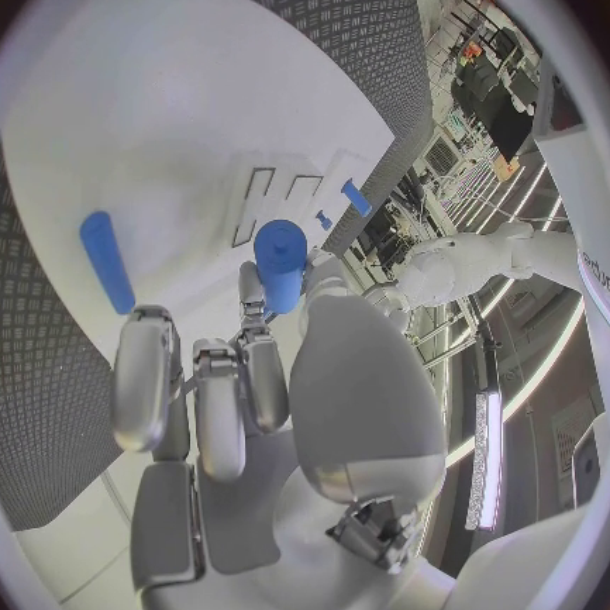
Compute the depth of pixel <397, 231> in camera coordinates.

163.3 cm

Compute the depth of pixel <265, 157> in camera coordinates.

11.0 cm

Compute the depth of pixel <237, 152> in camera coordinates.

9.1 cm

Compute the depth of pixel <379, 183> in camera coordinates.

37.7 cm

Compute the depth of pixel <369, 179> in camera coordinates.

31.1 cm

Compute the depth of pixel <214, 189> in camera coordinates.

9.7 cm

